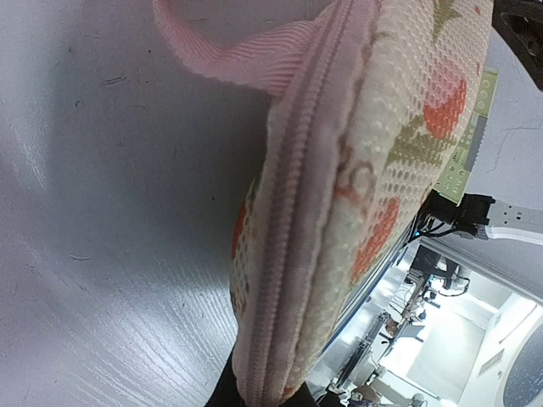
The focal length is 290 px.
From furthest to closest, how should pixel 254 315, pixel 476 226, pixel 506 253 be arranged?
1. pixel 506 253
2. pixel 476 226
3. pixel 254 315

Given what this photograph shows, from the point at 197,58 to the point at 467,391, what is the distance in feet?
14.39

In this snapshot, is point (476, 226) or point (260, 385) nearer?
point (260, 385)

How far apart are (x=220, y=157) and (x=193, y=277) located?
5.4cm

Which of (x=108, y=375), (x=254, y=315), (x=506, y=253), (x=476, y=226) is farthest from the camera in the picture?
(x=506, y=253)

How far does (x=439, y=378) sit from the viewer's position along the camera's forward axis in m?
2.80

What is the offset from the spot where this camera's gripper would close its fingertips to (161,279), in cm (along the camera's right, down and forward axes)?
(-4.0, -2.1, 1.5)

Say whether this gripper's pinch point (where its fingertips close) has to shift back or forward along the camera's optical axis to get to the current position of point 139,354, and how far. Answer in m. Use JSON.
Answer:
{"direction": "forward", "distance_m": 0.021}

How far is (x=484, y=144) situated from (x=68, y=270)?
769 mm

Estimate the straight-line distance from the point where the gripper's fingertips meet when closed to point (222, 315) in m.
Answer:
0.06

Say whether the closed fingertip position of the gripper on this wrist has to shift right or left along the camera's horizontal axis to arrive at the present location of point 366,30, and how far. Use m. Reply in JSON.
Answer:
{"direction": "right", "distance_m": 0.023}

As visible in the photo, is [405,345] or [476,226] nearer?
[476,226]

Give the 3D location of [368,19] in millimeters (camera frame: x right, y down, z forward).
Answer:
(23, -39, 52)

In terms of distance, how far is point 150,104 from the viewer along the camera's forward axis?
77 millimetres

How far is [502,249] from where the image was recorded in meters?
0.60

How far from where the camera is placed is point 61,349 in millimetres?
80

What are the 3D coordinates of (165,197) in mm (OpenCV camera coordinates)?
(-34, 0, 95)

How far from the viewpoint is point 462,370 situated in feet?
9.04

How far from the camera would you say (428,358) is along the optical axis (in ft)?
10.00

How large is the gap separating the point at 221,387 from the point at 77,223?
0.06m

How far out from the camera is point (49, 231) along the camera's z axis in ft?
0.22

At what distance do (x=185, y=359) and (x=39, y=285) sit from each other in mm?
100

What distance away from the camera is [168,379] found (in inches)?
5.45

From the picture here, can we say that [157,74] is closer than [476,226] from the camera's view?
Yes

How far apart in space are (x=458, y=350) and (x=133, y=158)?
4.42 m

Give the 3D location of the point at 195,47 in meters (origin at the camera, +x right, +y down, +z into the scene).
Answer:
(-0.021, -0.047, 0.080)

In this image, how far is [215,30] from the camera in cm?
8.2
